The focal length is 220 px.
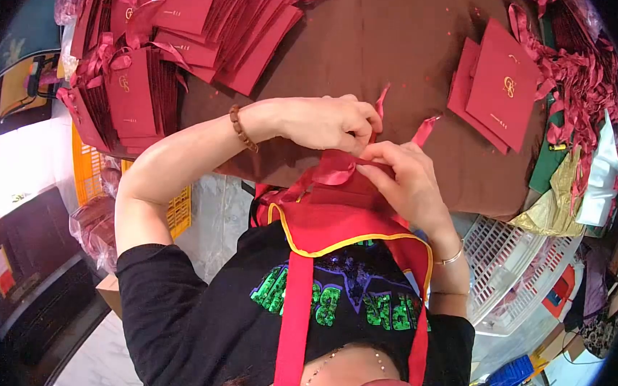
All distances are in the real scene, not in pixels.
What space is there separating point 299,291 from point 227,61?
0.910ft

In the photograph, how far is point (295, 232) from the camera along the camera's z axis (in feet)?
0.823

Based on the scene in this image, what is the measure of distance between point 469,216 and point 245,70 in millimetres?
1072

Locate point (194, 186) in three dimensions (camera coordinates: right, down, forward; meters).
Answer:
(-0.543, -0.029, 0.959)

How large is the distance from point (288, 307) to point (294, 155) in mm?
202

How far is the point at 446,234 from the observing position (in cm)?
22.3

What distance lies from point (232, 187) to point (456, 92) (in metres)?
0.894

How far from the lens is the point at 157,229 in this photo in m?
0.182

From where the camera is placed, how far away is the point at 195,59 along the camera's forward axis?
0.215 meters

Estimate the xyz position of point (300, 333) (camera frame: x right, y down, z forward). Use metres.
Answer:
(-0.007, 0.121, 0.163)

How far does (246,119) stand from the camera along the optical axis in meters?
0.186

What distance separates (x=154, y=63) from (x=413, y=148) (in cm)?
36.6

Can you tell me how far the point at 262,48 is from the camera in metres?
0.238

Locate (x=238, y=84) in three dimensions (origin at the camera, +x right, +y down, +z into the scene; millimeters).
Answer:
(-93, -145, 260)

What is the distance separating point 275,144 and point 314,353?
26.0 centimetres

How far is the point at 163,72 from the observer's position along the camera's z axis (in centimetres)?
24.0

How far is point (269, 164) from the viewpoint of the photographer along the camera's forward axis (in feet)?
1.047

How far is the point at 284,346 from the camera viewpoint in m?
0.154
